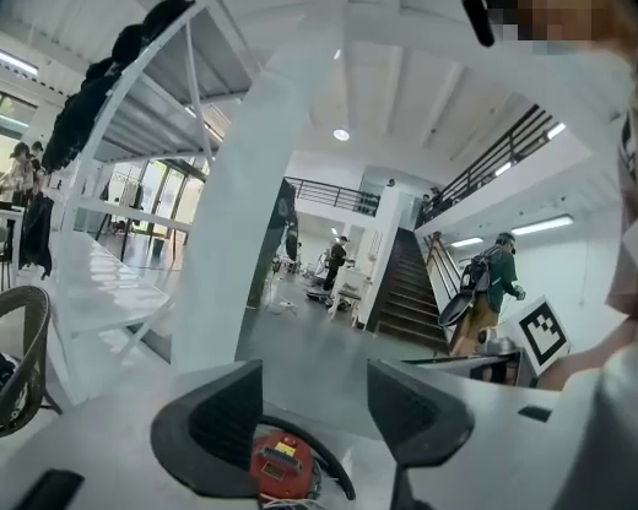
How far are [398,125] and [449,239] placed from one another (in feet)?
13.353

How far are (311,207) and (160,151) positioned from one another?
5.651 meters

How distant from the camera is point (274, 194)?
82.3cm

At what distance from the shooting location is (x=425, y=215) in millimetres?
5455

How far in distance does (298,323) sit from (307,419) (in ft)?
4.212

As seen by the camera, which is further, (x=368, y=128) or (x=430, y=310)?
(x=368, y=128)

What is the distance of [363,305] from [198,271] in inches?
84.62

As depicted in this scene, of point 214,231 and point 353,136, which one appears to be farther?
point 353,136

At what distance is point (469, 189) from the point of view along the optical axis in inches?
123.56

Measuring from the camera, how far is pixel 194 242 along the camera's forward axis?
0.645 m

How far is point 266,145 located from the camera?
0.672 metres

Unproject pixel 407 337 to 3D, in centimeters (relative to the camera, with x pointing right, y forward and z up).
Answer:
(127.7, 233.8, -115.8)

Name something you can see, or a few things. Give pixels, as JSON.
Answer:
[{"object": "red vacuum cleaner", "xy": [284, 464]}]

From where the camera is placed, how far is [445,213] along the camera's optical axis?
3.714 m

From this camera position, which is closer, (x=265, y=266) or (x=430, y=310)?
(x=265, y=266)

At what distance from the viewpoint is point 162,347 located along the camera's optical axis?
33.06 inches

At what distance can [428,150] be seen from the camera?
5.619 m

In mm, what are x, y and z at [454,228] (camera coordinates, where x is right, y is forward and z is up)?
(3001, 3626, 639)
